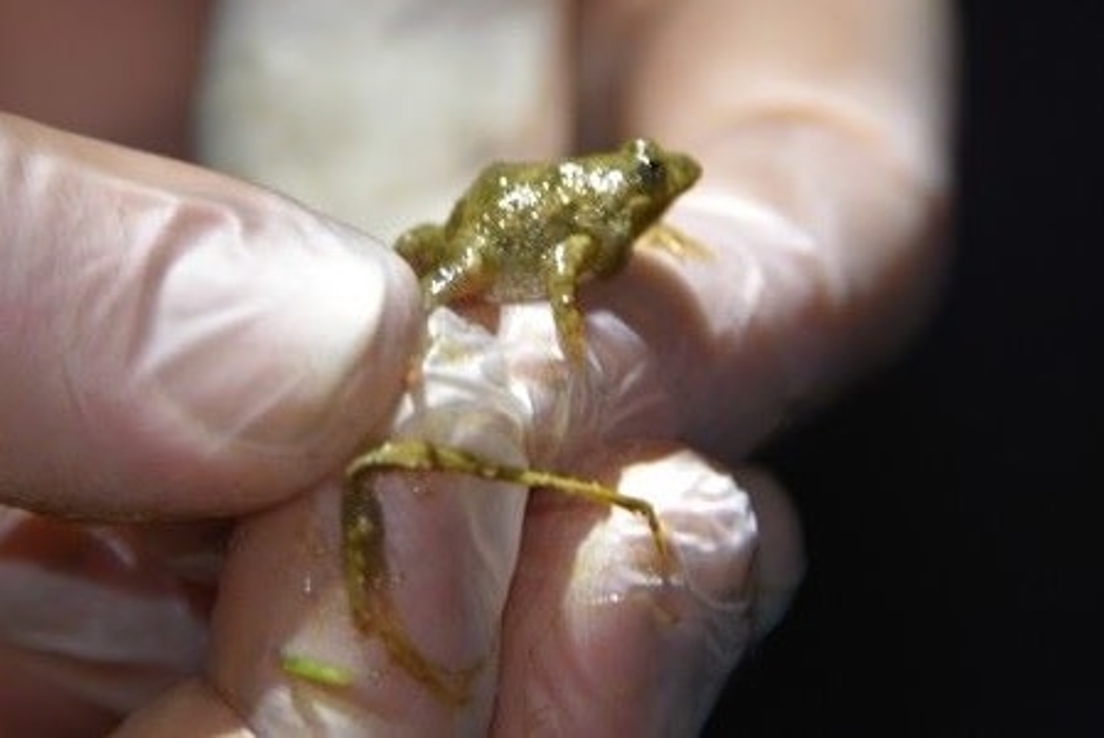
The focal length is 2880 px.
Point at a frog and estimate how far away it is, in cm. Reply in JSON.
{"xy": [505, 266], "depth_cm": 18.1}
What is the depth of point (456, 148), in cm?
22.3
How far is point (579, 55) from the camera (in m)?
0.242
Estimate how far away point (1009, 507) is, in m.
0.232
